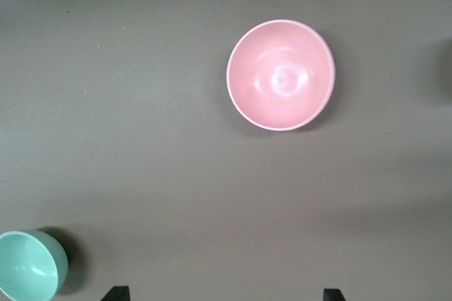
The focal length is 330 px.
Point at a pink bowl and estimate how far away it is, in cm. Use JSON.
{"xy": [280, 69], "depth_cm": 45.6}
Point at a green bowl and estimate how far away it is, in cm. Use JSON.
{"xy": [27, 259], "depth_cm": 59.4}
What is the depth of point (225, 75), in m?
0.481
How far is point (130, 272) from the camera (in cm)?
57.9
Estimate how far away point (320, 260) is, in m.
0.507
